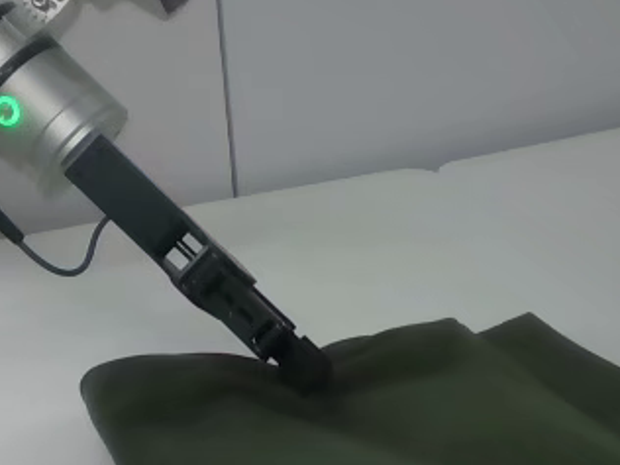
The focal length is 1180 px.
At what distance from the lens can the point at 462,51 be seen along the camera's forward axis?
3.166 feet

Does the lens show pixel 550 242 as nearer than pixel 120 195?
No

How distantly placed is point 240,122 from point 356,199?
0.361 ft

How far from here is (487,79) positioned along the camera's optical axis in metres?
0.98

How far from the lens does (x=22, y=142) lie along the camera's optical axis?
53.0 centimetres

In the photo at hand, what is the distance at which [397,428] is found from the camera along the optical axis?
0.54m

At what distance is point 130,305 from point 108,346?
5.9 centimetres

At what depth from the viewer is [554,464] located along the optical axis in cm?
51.1

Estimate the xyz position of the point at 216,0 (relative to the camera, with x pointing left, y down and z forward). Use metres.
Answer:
(0.069, -0.171, 0.884)

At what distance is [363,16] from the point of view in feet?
3.04

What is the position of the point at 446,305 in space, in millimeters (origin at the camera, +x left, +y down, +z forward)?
(-79, 42, 690)

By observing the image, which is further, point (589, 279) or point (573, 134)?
point (573, 134)

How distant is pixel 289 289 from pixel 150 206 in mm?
206

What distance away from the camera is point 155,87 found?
0.89 m

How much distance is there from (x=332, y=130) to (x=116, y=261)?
23.5 cm

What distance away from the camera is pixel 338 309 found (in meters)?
0.69

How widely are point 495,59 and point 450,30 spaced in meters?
0.05

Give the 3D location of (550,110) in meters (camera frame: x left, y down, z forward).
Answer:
(-0.201, -0.101, 1.011)

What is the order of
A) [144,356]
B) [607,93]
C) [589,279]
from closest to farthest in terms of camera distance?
[144,356], [589,279], [607,93]

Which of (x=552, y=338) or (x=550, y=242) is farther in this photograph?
(x=550, y=242)

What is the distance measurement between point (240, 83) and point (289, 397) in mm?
392

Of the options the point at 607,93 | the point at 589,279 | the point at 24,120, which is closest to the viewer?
the point at 24,120

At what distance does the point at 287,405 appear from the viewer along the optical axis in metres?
0.56
